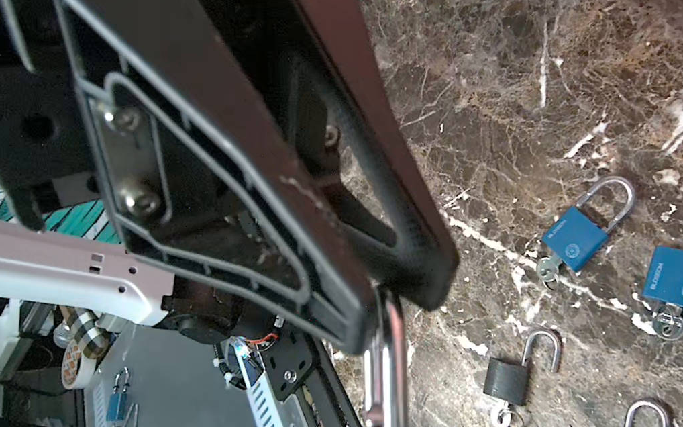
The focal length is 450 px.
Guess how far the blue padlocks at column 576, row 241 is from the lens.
Approx. 32.5 cm
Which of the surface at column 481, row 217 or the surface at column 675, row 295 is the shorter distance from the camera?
The surface at column 675, row 295
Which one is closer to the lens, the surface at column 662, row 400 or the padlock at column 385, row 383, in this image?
The padlock at column 385, row 383
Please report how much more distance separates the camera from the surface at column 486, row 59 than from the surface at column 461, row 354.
Approx. 8.0 cm
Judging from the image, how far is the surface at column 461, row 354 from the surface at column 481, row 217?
Approx. 11.7 cm
